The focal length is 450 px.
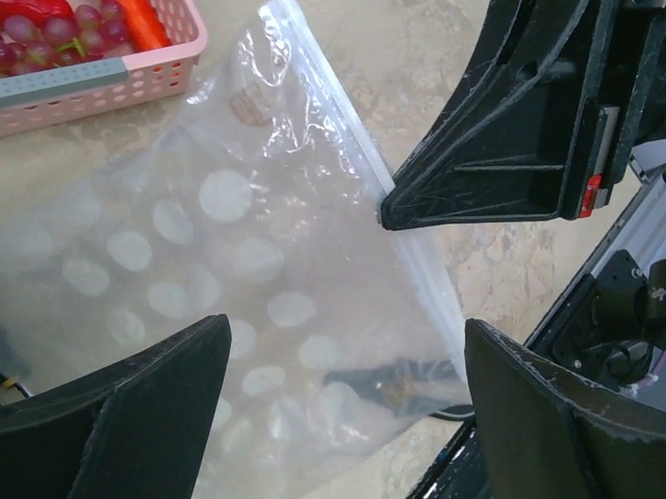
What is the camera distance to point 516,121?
184mm

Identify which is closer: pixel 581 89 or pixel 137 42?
pixel 581 89

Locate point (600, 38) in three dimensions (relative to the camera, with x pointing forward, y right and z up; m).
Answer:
(0.164, 0.103, 0.081)

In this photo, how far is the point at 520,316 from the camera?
0.50 m

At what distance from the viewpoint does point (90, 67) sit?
30.5 cm

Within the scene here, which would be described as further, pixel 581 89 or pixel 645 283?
pixel 645 283

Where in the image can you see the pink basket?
[46,104]

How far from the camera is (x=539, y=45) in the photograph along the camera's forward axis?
0.17 m

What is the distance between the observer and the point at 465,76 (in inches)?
7.74

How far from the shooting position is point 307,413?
1.287 feet

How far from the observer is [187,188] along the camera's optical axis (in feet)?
1.30

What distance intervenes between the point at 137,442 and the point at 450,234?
432 millimetres

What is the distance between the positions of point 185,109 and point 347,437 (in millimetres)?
325

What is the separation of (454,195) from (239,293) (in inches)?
9.84

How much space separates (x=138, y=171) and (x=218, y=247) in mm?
90

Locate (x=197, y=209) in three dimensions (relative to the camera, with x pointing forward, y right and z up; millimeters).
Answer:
(395, -115, 34)

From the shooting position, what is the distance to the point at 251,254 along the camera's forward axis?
1.324ft
